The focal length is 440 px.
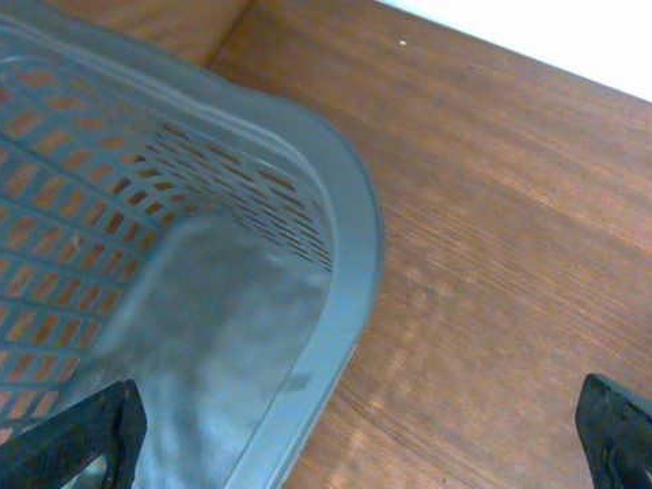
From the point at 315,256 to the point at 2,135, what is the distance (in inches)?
9.22

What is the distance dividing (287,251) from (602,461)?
36.6cm

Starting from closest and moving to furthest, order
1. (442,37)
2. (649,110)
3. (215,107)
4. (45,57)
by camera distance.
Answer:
(215,107), (45,57), (649,110), (442,37)

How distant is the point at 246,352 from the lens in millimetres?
426

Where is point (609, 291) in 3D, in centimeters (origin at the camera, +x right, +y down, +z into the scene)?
(26.3, 4.4, 38.7)

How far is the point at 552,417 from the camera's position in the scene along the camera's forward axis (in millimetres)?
373

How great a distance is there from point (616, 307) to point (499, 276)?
0.353 feet

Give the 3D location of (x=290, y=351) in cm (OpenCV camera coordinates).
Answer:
(-3.3, 9.9, 41.6)

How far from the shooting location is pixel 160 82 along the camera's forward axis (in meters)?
0.200

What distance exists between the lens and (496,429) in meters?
0.381

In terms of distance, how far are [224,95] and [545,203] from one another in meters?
0.351

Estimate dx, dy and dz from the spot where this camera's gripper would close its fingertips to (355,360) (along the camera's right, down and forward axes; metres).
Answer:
(0.021, 0.079, 0.332)

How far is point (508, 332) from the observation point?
400 mm

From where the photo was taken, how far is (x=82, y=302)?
42.5 cm

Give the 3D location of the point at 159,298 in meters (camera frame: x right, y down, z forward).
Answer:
(-0.168, 0.054, 0.463)

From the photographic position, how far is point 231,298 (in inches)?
17.46

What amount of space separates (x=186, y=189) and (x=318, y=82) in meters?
0.212

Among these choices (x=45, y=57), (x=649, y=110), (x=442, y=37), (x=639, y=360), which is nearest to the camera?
(x=45, y=57)

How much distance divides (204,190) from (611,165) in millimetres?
391

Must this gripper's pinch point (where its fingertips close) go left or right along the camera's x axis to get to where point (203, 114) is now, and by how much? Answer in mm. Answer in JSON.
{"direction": "left", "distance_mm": 61}

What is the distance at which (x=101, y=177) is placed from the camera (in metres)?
0.381

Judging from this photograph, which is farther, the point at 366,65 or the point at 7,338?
the point at 366,65

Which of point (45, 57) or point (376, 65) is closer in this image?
point (45, 57)

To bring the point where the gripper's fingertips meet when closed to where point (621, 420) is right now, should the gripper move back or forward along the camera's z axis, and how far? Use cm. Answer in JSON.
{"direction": "back", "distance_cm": 2.1}

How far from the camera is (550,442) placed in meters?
0.368

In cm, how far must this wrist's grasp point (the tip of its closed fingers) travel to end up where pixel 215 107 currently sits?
14.3

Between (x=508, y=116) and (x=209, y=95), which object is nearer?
(x=209, y=95)
